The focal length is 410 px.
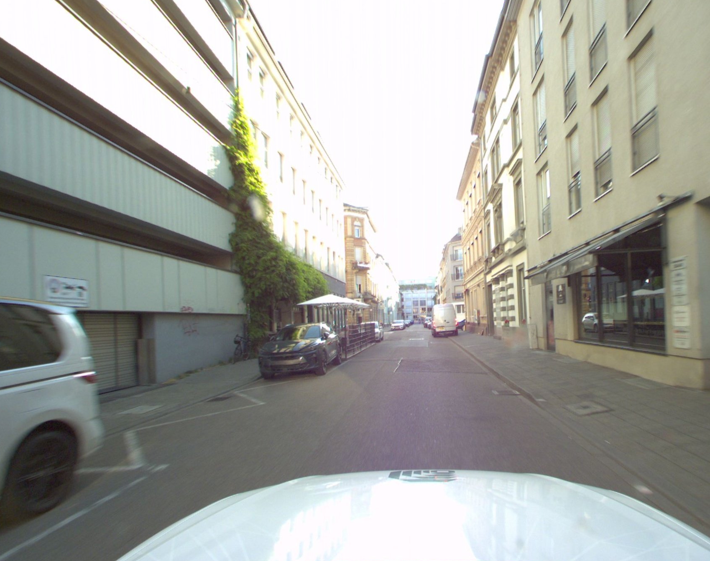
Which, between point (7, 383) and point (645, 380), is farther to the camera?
point (645, 380)

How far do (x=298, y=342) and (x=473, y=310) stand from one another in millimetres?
24728

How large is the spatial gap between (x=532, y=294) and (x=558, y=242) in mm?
3634

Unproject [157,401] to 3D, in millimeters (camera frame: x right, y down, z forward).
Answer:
(-4253, 2676, 9489)

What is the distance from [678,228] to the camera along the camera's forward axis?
20.5ft

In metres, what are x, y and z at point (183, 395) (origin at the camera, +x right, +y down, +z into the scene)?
(-4.03, 2.76, 10.29)

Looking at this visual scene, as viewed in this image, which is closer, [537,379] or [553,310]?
[537,379]

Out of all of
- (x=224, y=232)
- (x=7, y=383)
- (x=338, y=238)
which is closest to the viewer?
(x=7, y=383)

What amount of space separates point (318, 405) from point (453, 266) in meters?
49.4

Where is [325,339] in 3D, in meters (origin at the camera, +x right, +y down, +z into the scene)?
(-0.88, 1.86, 12.96)

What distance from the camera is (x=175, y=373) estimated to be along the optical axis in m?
12.8

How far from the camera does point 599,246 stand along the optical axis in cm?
807

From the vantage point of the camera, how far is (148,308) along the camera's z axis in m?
11.6

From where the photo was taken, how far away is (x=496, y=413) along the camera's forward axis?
20.8ft

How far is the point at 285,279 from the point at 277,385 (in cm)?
736

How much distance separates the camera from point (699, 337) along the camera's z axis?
572 cm

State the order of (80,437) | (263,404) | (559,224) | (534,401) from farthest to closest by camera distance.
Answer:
(559,224), (263,404), (534,401), (80,437)

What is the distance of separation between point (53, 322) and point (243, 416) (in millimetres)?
3687

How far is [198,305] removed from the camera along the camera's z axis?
14.0 m

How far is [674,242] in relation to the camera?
6.37 m

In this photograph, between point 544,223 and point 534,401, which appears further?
point 544,223

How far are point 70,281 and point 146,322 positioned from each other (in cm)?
293

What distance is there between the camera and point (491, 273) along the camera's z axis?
969 inches
